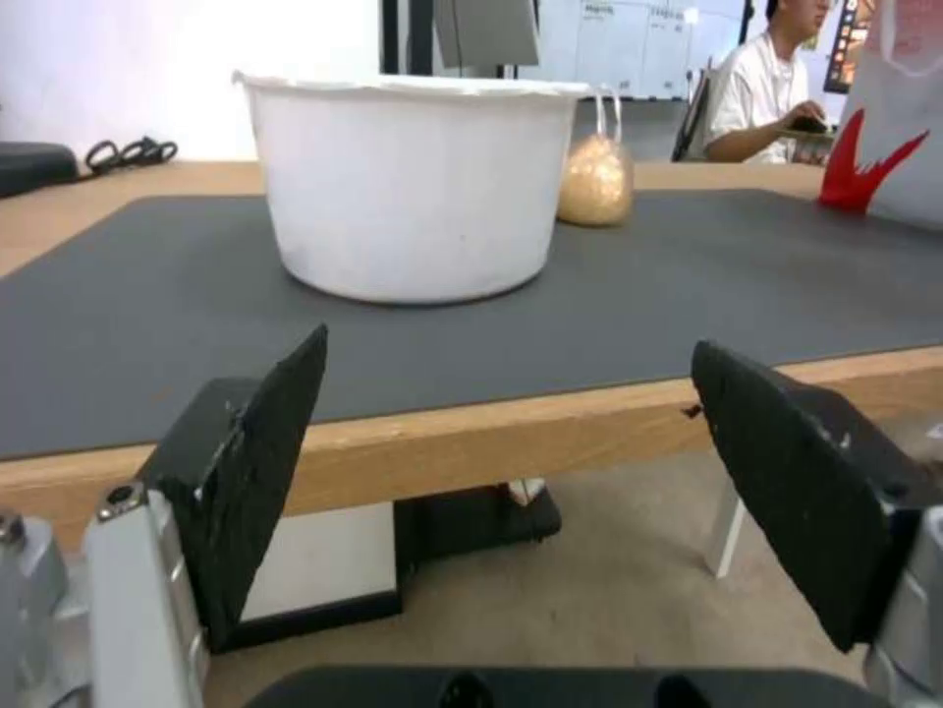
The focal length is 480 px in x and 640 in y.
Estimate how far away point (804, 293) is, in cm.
33.7
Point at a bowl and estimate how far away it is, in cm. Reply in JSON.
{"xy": [413, 187], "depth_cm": 25.4}
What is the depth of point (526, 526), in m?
1.24
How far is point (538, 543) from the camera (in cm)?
127.3
